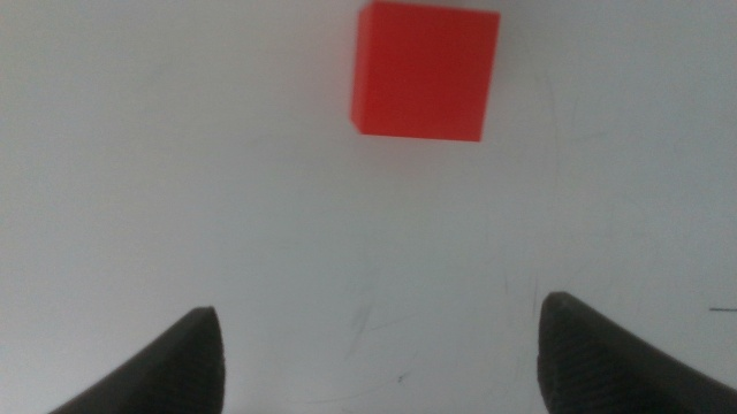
Operator: Give me the side offset to the red cube @ 426,70, measured from the fingertips. Answer in mm. A rough figure will do. Count right as positive.
Robot: 19
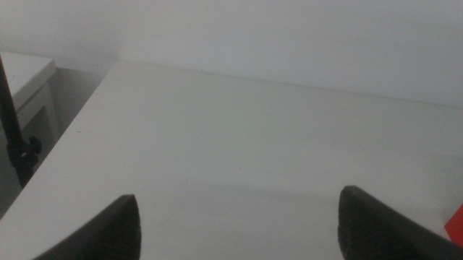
Operator: Give me the side offset to the red cube @ 456,225, measured from the fingertips. Answer in mm. A rough figure will do. Use signs: + is right.
Robot: 252
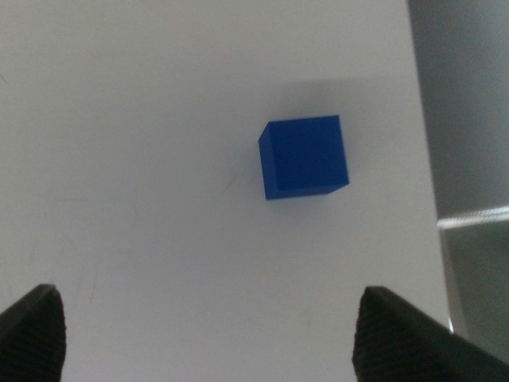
Operator: Give me the side offset to the blue cube @ 303,156, measured from the fingertips. Answer in mm. A rough figure will do. Count right as positive.
Robot: 72
